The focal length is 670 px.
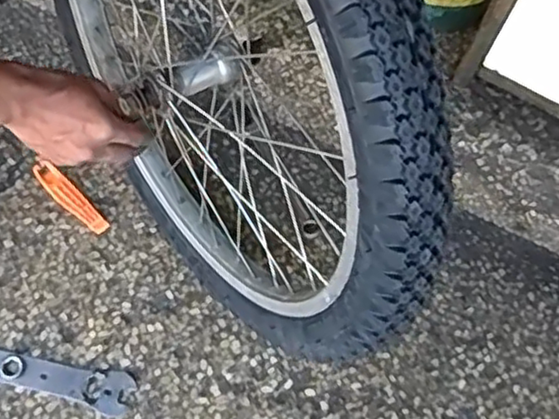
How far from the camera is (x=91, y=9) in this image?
2.128 feet

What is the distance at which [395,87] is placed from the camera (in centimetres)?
31.9

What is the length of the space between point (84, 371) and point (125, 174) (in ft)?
0.746

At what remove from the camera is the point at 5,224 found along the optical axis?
721mm

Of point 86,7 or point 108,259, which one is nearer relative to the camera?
point 86,7

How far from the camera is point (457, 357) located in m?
0.702

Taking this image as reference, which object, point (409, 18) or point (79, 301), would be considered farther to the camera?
point (79, 301)

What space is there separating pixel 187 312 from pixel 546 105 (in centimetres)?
42.0

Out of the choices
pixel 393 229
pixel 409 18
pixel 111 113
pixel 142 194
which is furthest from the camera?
pixel 142 194

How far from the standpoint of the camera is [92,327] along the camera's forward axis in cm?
67.7

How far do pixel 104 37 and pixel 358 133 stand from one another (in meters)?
0.414

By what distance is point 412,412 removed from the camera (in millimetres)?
673

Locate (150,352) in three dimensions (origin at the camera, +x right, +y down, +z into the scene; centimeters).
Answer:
(-13.0, 14.5, 67.1)

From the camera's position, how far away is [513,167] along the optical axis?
707 mm

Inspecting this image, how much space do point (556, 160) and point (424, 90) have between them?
43.9cm

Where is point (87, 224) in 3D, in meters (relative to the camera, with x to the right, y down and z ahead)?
(-0.211, 0.016, 0.726)

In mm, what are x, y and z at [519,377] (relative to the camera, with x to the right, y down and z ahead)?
(246, 173, 702)

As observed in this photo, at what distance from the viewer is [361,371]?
685 millimetres

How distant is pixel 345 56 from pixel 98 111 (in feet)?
1.070

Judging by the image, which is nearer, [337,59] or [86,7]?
[337,59]

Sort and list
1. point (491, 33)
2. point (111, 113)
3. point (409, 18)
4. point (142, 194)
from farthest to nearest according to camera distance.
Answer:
point (142, 194), point (491, 33), point (111, 113), point (409, 18)

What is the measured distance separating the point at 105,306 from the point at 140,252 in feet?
0.231

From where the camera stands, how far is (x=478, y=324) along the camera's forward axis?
72.2 cm
